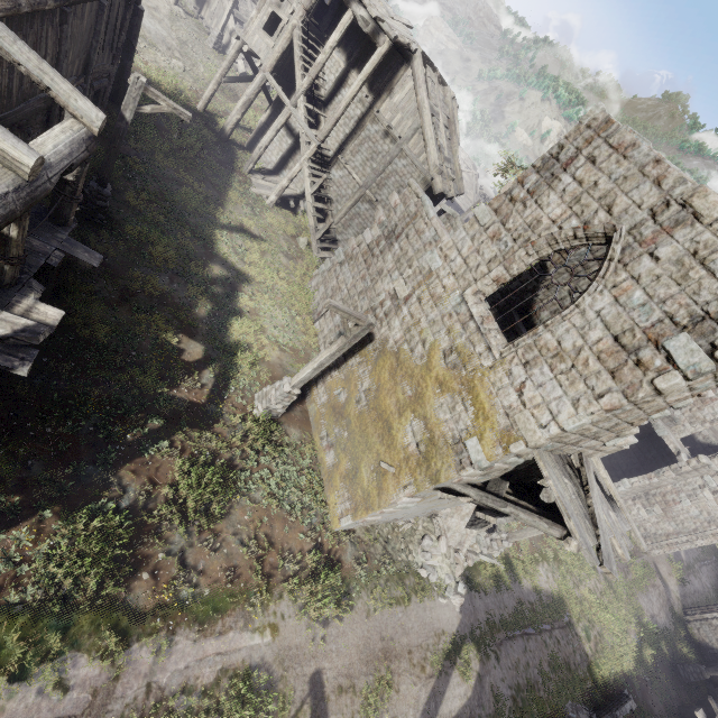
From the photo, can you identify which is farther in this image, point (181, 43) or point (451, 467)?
point (181, 43)

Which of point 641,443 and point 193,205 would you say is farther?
point 641,443

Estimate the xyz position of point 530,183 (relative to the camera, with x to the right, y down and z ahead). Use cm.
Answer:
(417, -428, 876)

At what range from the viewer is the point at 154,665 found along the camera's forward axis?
6.77 m

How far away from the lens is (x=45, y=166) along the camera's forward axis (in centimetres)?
580

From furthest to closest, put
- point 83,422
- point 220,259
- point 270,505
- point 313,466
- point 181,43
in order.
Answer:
point 181,43 → point 220,259 → point 313,466 → point 270,505 → point 83,422

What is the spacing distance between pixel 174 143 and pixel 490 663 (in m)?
25.0

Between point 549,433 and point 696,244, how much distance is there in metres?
4.15

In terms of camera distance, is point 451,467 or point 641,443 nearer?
point 451,467

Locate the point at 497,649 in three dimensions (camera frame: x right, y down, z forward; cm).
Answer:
(470, 984, 1218)

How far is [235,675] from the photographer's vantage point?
24.4 ft

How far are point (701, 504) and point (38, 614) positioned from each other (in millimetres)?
31694

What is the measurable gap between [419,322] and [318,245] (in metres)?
11.9

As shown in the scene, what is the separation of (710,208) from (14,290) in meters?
12.4

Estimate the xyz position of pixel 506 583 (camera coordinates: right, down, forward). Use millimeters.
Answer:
(5727, 8733, 13938)

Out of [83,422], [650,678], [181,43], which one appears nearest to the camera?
[83,422]

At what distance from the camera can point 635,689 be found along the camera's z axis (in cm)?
1555

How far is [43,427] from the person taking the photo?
26.2 ft

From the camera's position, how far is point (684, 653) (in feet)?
62.2

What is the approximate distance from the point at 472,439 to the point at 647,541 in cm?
2485

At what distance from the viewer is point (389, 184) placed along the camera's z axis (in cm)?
1952

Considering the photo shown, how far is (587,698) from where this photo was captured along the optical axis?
13414mm

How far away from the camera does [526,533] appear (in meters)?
13.5
